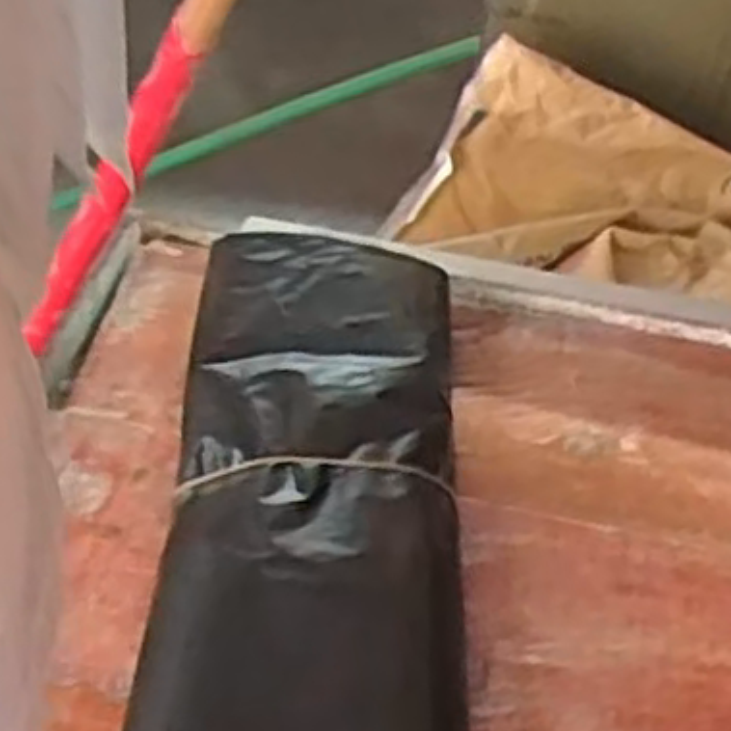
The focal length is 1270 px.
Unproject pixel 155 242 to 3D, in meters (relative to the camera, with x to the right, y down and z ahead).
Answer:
(-0.114, -0.067, 0.697)

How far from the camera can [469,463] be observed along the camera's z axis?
591 millimetres

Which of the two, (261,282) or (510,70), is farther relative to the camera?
(510,70)

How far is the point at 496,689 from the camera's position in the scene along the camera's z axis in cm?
50.3

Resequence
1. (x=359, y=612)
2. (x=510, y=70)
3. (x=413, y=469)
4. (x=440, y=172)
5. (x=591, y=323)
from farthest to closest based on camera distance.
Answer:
(x=440, y=172) → (x=510, y=70) → (x=591, y=323) → (x=413, y=469) → (x=359, y=612)

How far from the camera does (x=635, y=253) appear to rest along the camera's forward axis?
96.8 cm

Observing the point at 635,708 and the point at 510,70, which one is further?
the point at 510,70

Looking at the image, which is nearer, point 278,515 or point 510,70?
point 278,515

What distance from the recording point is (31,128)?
0.16m

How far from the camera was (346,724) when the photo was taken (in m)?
0.44

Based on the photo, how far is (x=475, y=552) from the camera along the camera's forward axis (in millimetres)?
551

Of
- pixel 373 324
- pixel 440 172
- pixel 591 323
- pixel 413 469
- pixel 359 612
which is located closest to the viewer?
pixel 359 612

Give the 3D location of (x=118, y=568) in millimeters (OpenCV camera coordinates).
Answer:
(-103, 84, 534)

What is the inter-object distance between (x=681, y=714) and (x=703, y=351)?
0.747ft

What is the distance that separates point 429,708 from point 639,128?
2.095 feet

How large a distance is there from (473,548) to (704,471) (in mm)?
127

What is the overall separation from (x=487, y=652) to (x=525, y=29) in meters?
0.64

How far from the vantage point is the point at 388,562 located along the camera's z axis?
19.61 inches

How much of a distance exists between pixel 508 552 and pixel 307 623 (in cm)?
12.1

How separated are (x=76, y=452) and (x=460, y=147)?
1.741 feet

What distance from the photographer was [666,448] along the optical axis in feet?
2.00

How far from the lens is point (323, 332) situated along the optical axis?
23.39 inches

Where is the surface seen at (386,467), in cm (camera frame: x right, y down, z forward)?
(0.9, 4.3, 54.1)
